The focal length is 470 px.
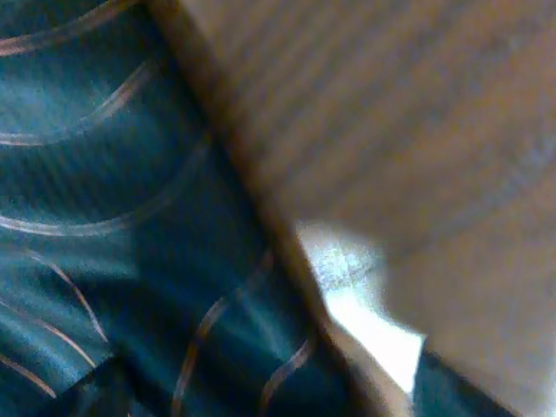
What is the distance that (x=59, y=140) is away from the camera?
0.326ft

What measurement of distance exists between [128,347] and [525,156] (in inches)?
3.52

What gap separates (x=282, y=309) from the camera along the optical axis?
96 mm

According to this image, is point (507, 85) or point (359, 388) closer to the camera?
point (507, 85)

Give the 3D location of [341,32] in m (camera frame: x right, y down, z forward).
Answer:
(0.011, -0.030, 0.081)

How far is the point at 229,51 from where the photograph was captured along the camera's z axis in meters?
0.089

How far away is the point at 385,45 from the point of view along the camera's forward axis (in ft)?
0.258

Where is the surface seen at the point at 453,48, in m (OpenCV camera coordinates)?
(0.028, -0.025, 0.075)

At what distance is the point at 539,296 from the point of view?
8.1 cm

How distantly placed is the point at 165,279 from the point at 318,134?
4.6 centimetres

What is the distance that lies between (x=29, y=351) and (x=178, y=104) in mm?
84

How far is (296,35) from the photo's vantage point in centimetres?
8.4

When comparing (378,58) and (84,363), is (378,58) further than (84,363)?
No

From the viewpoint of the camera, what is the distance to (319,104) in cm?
8.6

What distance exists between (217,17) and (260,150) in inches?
1.02

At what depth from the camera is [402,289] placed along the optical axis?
9.1 centimetres

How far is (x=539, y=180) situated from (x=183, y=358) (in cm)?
7.9

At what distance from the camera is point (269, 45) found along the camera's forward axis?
86mm

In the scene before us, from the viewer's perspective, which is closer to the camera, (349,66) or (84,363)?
(349,66)

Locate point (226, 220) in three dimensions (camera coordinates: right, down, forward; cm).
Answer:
(-1.1, 0.3, 9.5)
